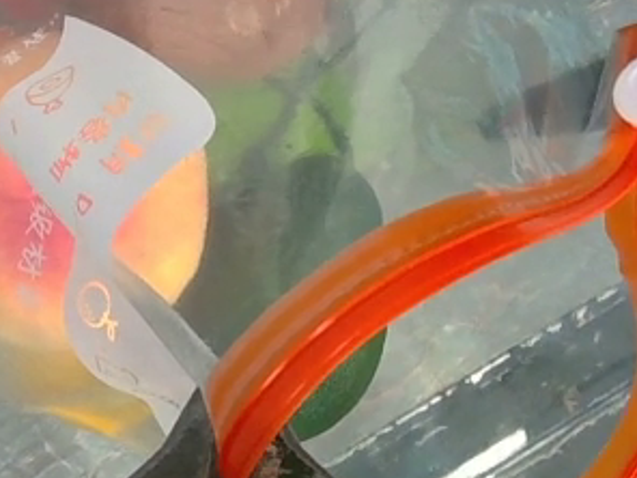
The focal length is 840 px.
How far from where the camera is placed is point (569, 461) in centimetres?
48.1

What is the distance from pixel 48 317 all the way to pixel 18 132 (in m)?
0.044

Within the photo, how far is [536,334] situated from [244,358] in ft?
1.153

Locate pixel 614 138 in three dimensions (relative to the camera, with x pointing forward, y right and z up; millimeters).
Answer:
(170, 57, 19)

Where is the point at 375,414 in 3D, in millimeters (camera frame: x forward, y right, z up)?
(431, 29, -90)

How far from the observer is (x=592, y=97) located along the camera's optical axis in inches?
7.66

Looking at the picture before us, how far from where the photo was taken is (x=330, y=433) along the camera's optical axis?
426 millimetres

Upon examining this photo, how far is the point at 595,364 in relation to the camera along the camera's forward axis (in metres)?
0.470

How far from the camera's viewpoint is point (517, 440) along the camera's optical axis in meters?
0.466

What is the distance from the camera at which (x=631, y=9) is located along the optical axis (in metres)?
0.413

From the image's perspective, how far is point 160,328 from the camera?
17.4 cm

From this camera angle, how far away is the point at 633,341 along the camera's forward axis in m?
0.474

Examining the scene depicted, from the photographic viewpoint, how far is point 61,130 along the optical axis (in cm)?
19.0

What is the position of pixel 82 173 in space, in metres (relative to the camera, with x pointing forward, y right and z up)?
(0.187, -0.053, 0.015)
